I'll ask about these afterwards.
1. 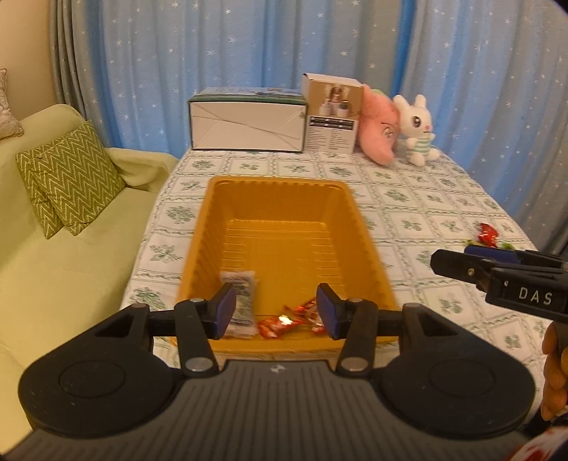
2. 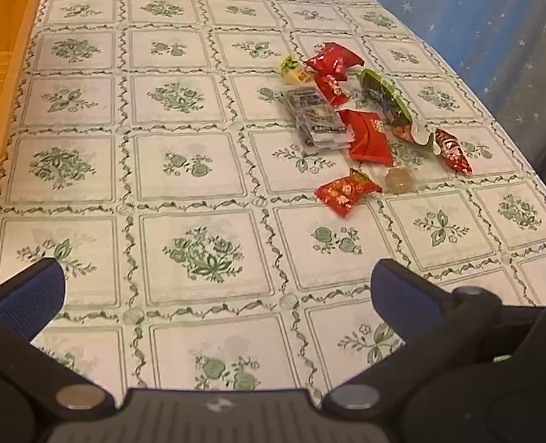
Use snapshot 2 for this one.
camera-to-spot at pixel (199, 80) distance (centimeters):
44.4
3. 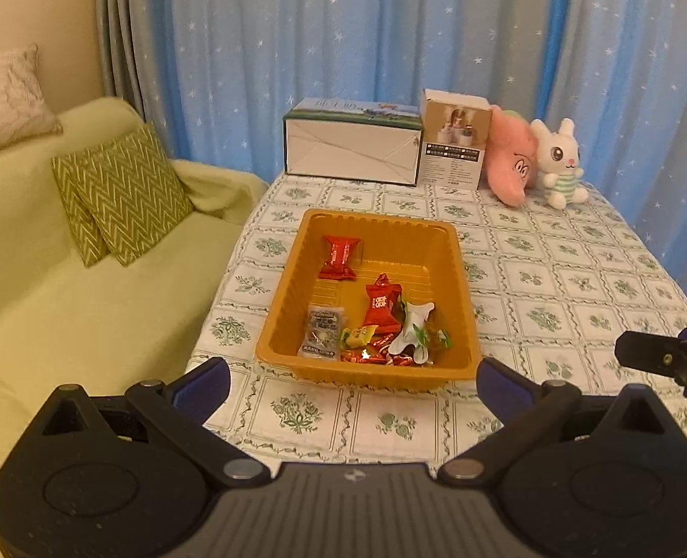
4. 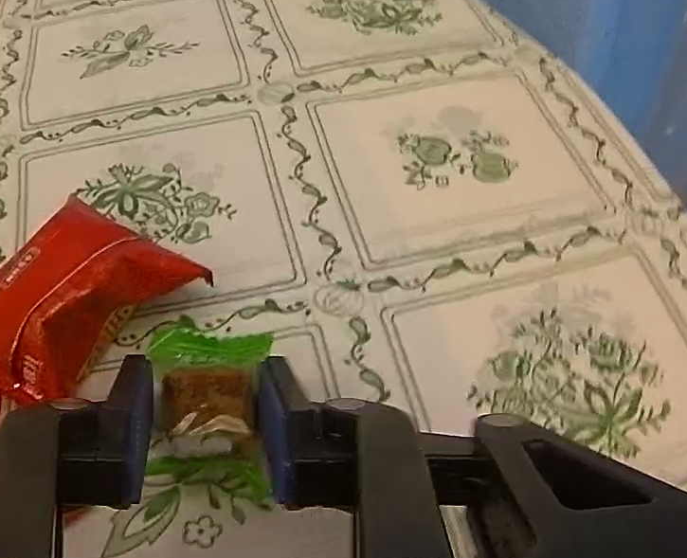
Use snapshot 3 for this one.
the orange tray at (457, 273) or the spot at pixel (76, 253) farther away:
spot at pixel (76, 253)
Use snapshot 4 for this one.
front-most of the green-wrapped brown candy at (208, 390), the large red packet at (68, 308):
green-wrapped brown candy
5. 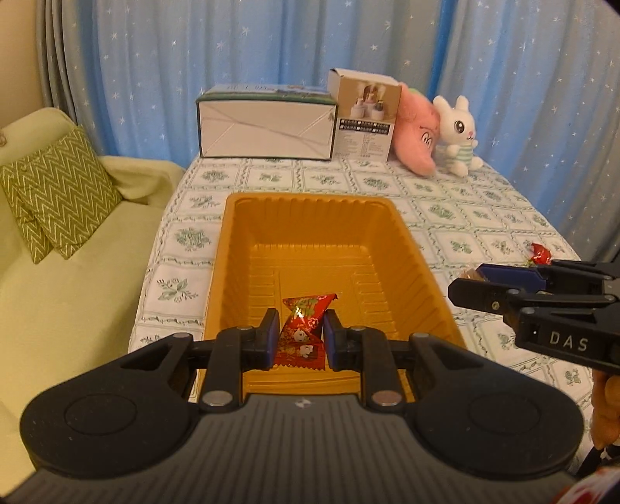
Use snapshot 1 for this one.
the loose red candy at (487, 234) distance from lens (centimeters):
39.5
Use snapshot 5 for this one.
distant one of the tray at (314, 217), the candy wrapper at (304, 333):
tray
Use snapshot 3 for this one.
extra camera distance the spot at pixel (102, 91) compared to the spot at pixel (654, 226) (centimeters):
36.1
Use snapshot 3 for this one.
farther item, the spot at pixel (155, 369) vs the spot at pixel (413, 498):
spot at pixel (155, 369)
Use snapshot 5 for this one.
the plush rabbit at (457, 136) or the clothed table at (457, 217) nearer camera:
clothed table
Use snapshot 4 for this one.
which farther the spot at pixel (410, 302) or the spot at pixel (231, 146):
spot at pixel (231, 146)
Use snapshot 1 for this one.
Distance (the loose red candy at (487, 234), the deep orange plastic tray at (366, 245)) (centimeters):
31.6
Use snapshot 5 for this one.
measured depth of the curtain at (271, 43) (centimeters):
71.5
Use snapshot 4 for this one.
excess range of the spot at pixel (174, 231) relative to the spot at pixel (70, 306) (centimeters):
4.6
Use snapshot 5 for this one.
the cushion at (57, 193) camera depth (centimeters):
69.9
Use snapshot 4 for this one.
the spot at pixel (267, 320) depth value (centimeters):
18.9
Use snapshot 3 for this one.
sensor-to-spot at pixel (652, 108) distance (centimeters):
68.2
